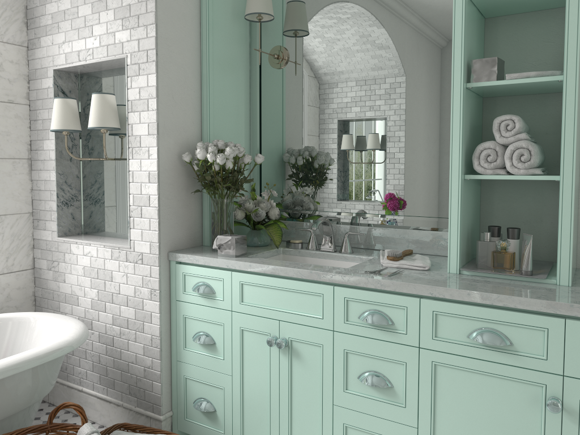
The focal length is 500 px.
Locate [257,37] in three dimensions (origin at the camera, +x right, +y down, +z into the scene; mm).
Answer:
(-216, -1054, 3322)

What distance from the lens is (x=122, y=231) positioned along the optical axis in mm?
3230

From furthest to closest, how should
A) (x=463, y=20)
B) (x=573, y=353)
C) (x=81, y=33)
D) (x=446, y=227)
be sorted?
(x=81, y=33) → (x=446, y=227) → (x=463, y=20) → (x=573, y=353)

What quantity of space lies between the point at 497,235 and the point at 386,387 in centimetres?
87

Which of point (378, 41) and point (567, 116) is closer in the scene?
point (567, 116)

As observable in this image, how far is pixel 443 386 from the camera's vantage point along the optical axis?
81.8 inches

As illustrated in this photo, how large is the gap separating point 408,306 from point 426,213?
80cm

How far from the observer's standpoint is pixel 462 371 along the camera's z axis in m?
2.03

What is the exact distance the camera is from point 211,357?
8.98 ft

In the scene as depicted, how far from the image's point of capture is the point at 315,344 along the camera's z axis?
2382mm

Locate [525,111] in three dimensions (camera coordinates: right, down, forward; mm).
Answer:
(1180, -423, 2510)

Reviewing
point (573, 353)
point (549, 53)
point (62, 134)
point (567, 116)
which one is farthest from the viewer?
point (62, 134)

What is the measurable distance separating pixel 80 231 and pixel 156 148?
3.57 ft

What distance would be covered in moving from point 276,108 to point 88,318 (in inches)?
70.8

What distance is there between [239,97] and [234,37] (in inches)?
14.9

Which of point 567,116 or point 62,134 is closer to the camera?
point 567,116

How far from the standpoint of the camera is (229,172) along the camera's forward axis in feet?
9.26

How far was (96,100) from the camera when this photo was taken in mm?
2868

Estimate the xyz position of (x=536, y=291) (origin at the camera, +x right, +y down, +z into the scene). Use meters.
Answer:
(0.97, 0.38, 1.97)

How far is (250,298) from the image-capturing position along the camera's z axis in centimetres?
258

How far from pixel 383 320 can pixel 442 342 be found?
25cm

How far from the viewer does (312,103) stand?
314 centimetres

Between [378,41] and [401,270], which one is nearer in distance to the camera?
[401,270]
